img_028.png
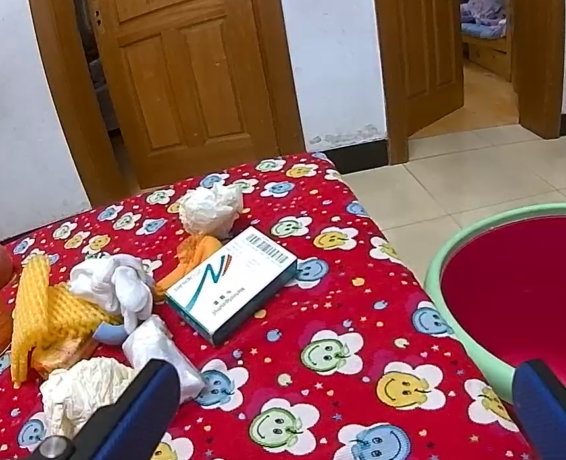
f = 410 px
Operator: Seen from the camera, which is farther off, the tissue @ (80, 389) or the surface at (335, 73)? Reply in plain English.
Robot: Comparing how far the tissue @ (80, 389) and the surface at (335, 73) are from the camera, the farther is the surface at (335, 73).
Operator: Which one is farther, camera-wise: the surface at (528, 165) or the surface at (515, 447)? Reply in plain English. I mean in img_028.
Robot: For the surface at (528, 165) versus the surface at (515, 447), the deeper object is the surface at (528, 165).
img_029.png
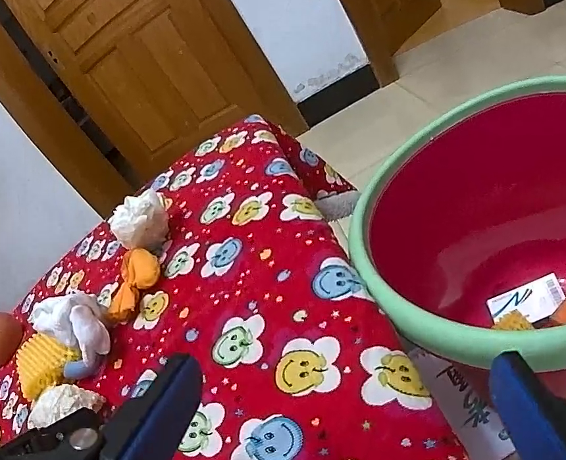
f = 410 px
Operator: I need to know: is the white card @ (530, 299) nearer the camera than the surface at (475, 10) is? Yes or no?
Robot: Yes.
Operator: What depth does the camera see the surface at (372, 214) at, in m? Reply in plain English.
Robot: The surface at (372, 214) appears at a camera distance of 0.30 m.
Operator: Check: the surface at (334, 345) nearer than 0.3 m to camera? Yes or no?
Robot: Yes.
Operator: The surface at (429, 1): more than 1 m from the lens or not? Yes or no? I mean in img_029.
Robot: Yes.
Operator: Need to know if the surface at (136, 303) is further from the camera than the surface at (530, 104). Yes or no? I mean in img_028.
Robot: No.
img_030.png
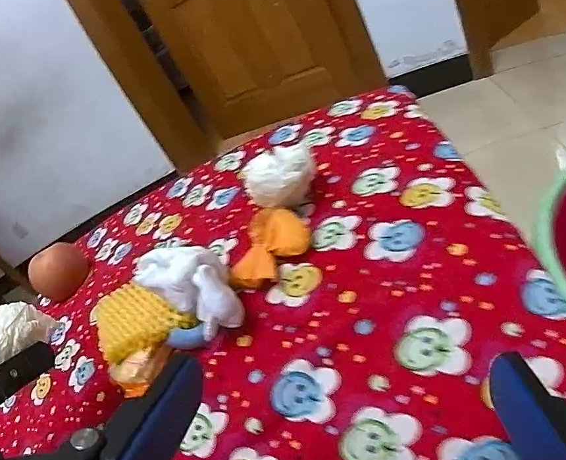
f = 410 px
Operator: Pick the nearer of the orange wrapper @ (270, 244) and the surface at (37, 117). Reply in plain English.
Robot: Checking the orange wrapper @ (270, 244) against the surface at (37, 117), the one with less depth is the orange wrapper @ (270, 244).
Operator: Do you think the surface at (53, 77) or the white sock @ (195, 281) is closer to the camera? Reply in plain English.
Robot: Out of the surface at (53, 77) and the white sock @ (195, 281), closest to the camera is the white sock @ (195, 281).
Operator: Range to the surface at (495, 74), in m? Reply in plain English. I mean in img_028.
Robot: The depth of the surface at (495, 74) is 2.85 m.
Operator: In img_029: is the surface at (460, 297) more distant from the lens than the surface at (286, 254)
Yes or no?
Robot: Yes.
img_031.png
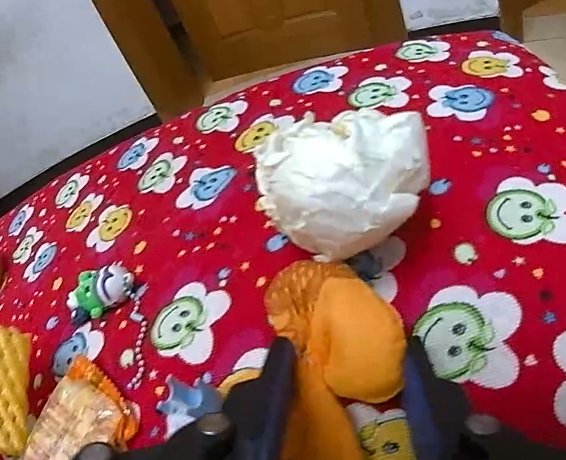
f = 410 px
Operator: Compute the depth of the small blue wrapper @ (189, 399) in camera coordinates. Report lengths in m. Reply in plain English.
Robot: The distance from the camera to the small blue wrapper @ (189, 399) comes out to 0.12 m.
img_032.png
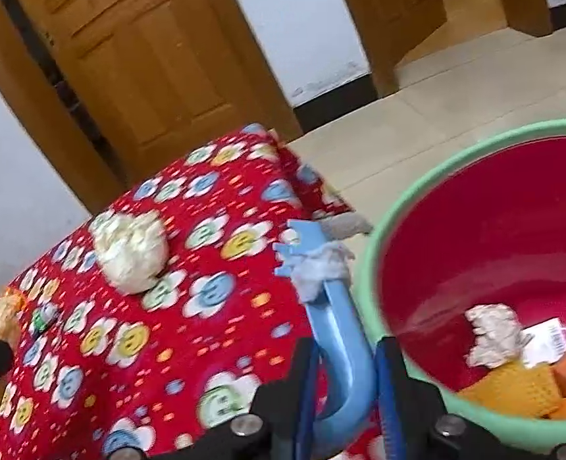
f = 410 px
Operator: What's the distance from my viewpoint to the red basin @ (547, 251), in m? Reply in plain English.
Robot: Relative to the camera, the red basin @ (547, 251) sits at a depth of 0.32 m.
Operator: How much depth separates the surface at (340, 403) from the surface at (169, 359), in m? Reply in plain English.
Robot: The extra depth of the surface at (169, 359) over the surface at (340, 403) is 0.14 m.
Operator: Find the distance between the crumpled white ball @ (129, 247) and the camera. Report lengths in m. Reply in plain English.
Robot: The distance from the camera to the crumpled white ball @ (129, 247) is 0.29 m.
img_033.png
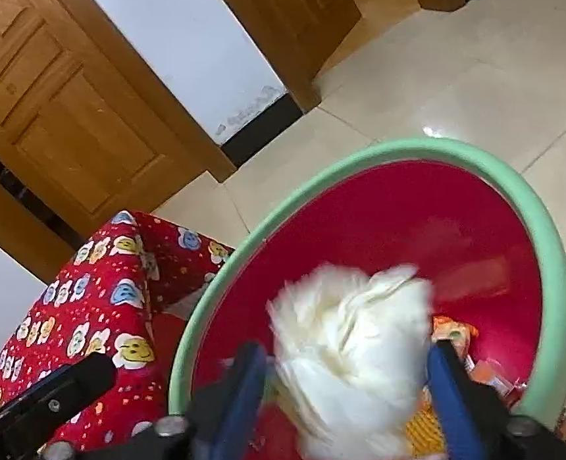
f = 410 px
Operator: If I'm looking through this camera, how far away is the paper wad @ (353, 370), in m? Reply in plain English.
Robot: The paper wad @ (353, 370) sits 0.13 m from the camera.
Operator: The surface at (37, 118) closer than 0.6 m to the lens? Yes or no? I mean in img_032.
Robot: No.
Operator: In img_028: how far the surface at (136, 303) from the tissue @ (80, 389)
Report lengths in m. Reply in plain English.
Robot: Taking depth into account, the surface at (136, 303) and the tissue @ (80, 389) are 0.07 m apart.
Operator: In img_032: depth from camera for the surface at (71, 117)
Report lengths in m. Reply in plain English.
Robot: The camera sees the surface at (71, 117) at a depth of 1.61 m.
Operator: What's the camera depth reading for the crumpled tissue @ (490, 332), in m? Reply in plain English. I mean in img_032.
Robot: The distance from the camera to the crumpled tissue @ (490, 332) is 0.34 m.
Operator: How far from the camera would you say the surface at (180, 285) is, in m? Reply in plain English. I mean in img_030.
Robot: Looking through the camera, the surface at (180, 285) is about 0.25 m away.
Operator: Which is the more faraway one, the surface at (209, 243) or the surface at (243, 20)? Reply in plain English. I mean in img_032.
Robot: Ranking the surface at (209, 243) and the surface at (243, 20) by depth, the farther comes out as the surface at (243, 20).
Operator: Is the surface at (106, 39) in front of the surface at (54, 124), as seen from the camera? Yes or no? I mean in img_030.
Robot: Yes.
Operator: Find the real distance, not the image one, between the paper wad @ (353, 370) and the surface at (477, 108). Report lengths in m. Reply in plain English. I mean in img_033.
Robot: The straight-line distance between the paper wad @ (353, 370) and the surface at (477, 108) is 1.15 m.
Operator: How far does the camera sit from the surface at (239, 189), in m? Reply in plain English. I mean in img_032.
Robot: The range from the camera to the surface at (239, 189) is 0.35 m.
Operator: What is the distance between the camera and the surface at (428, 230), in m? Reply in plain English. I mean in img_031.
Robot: The surface at (428, 230) appears at a camera distance of 0.15 m.
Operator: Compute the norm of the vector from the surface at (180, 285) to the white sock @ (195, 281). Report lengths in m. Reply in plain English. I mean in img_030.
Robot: The surface at (180, 285) and the white sock @ (195, 281) sit about 0.01 m from each other.
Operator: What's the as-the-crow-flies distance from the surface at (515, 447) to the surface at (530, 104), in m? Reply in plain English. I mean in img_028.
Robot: The surface at (515, 447) and the surface at (530, 104) sit about 2.20 m from each other.
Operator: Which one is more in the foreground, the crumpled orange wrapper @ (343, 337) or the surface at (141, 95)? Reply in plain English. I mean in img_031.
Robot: Between the crumpled orange wrapper @ (343, 337) and the surface at (141, 95), the lens is nearest to the crumpled orange wrapper @ (343, 337).
